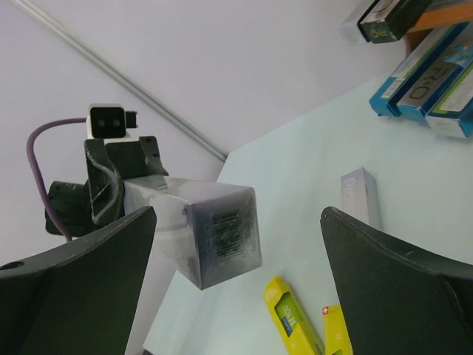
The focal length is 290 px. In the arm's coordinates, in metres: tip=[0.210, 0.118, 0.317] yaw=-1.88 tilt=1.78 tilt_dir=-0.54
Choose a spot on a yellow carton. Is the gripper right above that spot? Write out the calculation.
Yellow carton: at (301, 339)
Spot straight below the gripper: (237, 211)
Error right in the picture: about -0.166 m (measured in the arm's xy plane; from this camera angle, the point appears right of the landing spot)
Error up in the picture: about 0.093 m (measured in the arm's xy plane; from this camera angle, the point appears below the landing spot)
Picture right, in the arm's axes = (cos(yaw), sin(yaw)) = (cos(-1.88), sin(-1.88)) = (-0.304, -0.953)
Picture up, in the arm's axes = (-sin(yaw), cos(yaw)) = (0.953, -0.304)
Move = error right * picture right + error up * picture up = -0.166 * (-0.304, -0.953) + 0.093 * (0.953, -0.304) = (0.139, 0.130) m
Target = tip + move = (0.210, 0.118) + (0.139, 0.130) = (0.349, 0.248) m
Length of the move = sqrt(0.139^2 + 0.130^2) = 0.190 m
Lined up (within 0.02 m)? 0.190 >= 0.02, so no
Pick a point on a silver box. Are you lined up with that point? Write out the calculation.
Silver box: at (360, 201)
Spot straight below the gripper: (237, 211)
Error right in the picture: about -0.004 m
Error up in the picture: about 0.238 m
Picture right, in the arm's axes = (cos(yaw), sin(yaw)) = (cos(-1.88), sin(-1.88)) = (-0.304, -0.953)
Picture up, in the arm's axes = (-sin(yaw), cos(yaw)) = (0.953, -0.304)
Move = error right * picture right + error up * picture up = -0.004 * (-0.304, -0.953) + 0.238 * (0.953, -0.304) = (0.228, -0.069) m
Target = tip + move = (0.210, 0.118) + (0.228, -0.069) = (0.438, 0.049) m
Length of the move = sqrt(0.228^2 + (-0.069)^2) = 0.238 m
Lined up (within 0.02 m)? 0.238 >= 0.02, so no
